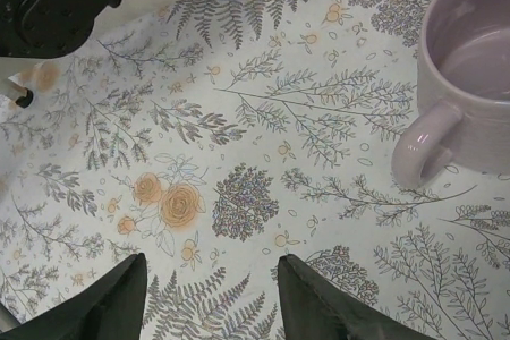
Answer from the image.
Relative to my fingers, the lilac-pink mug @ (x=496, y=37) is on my right.
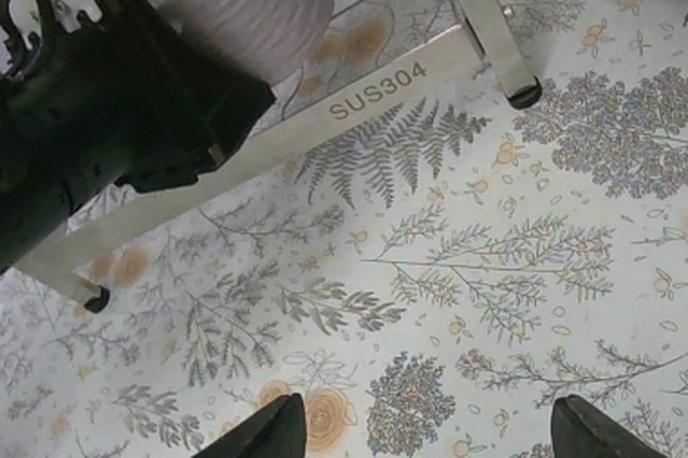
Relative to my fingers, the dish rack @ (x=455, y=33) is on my right.
